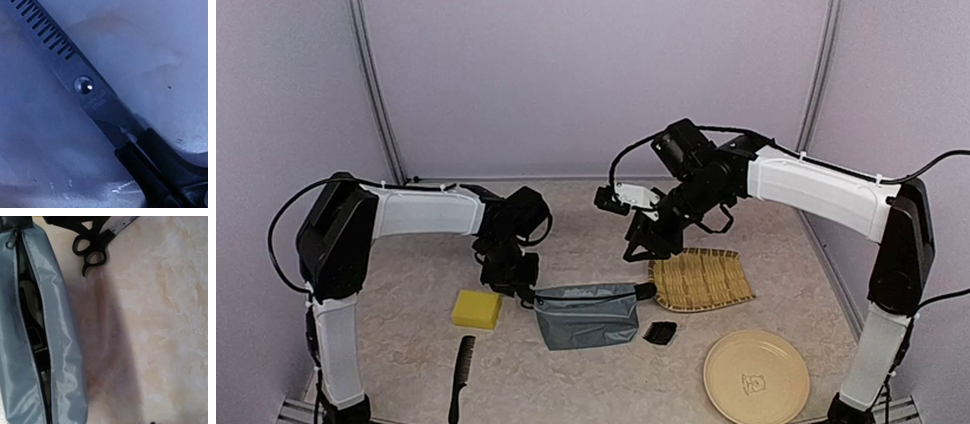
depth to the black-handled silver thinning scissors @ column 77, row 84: 9.4 cm
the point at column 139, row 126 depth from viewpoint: 9.9 cm
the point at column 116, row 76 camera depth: 9.4 cm
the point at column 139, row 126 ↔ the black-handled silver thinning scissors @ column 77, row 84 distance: 2.5 cm
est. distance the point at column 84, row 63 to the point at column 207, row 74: 4.1 cm
